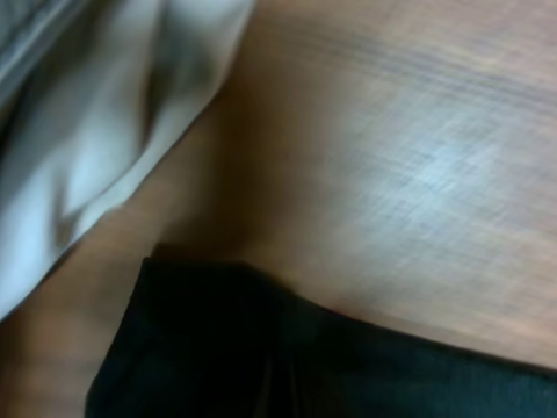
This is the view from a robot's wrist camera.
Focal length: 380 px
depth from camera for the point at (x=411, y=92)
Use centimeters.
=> Roughly 9.1cm from the viewpoint.
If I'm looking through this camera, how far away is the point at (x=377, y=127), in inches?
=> 3.6in.
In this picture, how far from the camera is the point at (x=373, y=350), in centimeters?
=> I'd say 9.8cm.
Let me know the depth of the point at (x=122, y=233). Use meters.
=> The point at (x=122, y=233) sits about 0.099m away.
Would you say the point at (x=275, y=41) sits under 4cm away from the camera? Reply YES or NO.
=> NO
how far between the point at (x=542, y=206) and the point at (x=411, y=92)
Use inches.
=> Close to 1.7in.
